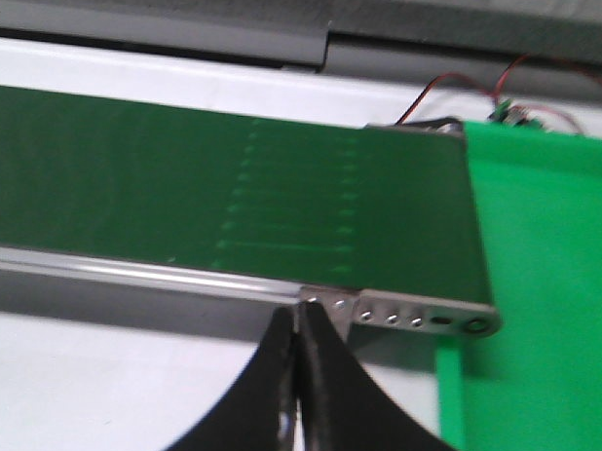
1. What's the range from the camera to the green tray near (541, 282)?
36.7 cm
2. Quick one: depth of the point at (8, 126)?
34.3 cm
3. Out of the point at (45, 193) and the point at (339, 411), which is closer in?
the point at (339, 411)
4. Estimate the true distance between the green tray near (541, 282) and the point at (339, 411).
34.4 cm
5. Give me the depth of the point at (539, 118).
51.3 cm
